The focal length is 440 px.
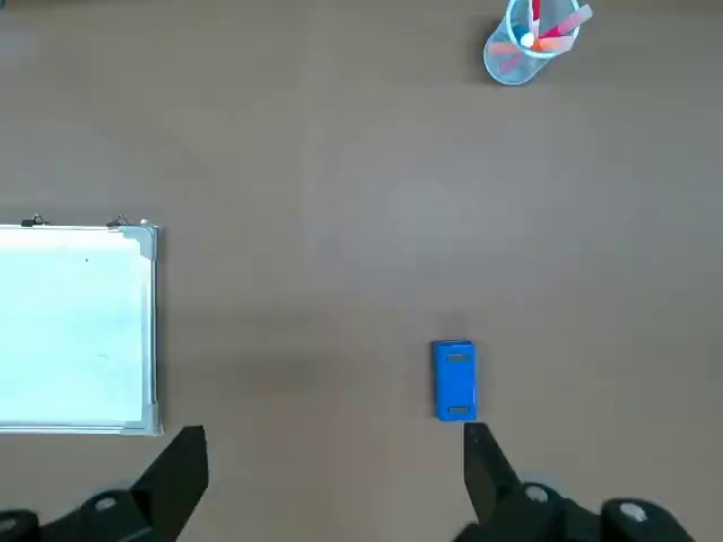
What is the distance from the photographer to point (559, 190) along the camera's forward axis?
622 millimetres

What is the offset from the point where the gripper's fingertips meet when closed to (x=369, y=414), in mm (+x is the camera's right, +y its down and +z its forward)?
(19, 151, 477)

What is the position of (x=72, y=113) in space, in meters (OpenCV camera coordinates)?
(-0.408, -0.225, 0.610)

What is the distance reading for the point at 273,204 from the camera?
619mm

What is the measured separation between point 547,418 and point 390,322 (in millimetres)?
270

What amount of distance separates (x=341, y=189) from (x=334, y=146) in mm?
61

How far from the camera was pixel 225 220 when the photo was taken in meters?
0.619

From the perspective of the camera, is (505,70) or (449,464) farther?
(449,464)

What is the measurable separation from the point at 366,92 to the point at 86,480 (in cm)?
69.1

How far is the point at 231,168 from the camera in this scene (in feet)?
2.020

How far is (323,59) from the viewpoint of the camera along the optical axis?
0.611 metres

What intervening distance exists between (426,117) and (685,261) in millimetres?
427

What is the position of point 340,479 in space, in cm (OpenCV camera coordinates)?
(-3.3, 30.2, 63.6)

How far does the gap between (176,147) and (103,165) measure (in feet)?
0.352

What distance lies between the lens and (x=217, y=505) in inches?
25.03

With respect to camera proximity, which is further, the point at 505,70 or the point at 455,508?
the point at 455,508

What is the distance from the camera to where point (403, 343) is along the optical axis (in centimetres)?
62.8

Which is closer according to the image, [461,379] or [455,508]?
[461,379]

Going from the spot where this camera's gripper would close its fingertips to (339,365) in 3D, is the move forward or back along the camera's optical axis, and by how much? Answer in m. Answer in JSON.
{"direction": "forward", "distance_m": 0.473}

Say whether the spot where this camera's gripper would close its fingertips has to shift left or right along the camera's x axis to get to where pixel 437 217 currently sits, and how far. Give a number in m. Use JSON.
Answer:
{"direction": "right", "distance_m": 0.115}

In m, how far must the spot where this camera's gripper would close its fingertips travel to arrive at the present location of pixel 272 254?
0.488

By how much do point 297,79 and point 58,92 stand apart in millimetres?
336

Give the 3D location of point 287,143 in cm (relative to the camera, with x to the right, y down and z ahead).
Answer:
(-10.6, -18.2, 61.5)

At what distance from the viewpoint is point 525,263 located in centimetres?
62.5

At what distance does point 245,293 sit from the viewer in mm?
623
